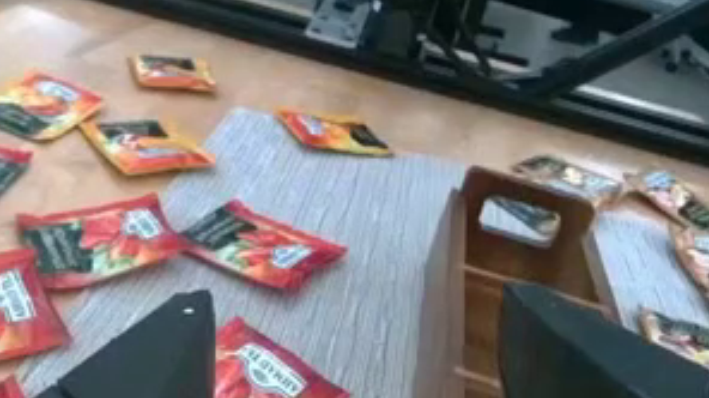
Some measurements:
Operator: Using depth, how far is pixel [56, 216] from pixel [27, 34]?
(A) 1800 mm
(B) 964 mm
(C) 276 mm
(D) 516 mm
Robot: C
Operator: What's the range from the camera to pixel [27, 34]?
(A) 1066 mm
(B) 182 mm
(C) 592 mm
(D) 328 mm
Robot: C
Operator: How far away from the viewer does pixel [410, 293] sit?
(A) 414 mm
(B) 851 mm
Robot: A
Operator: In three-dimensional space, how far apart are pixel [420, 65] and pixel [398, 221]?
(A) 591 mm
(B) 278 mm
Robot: B
